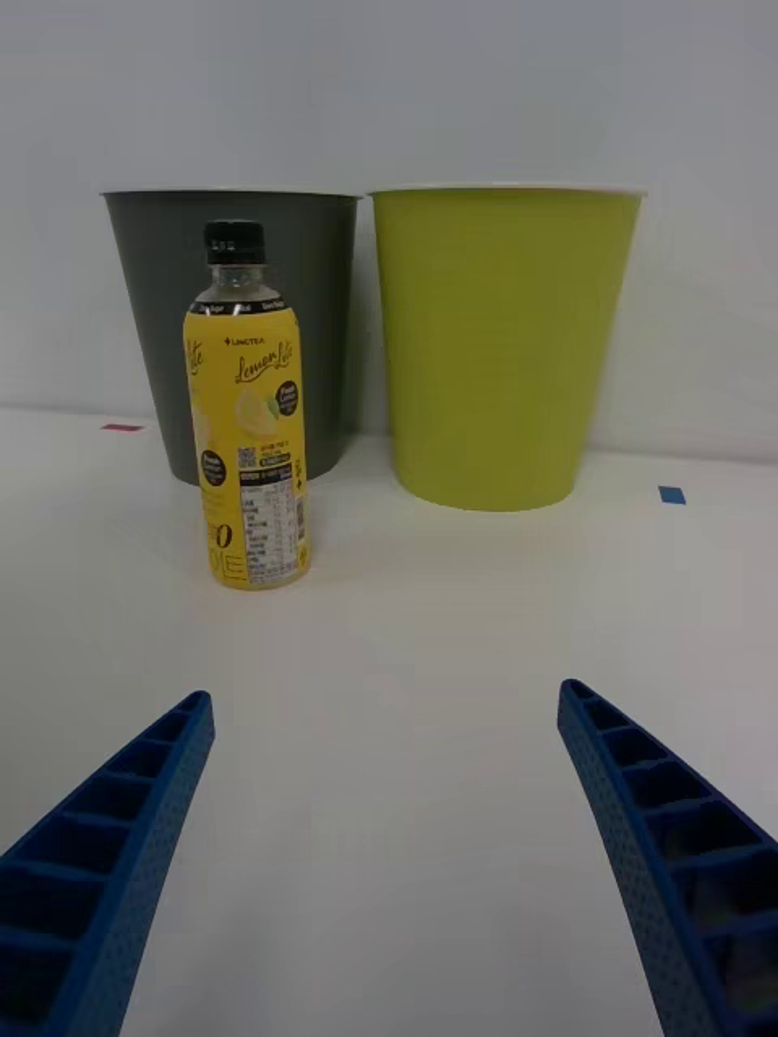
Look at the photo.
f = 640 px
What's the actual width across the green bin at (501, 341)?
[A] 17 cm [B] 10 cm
A
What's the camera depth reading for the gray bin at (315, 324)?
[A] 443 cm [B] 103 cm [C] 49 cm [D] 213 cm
C
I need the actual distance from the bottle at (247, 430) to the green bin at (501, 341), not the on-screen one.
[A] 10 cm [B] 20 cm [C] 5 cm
B
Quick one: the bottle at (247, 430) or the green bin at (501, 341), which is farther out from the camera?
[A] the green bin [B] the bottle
A
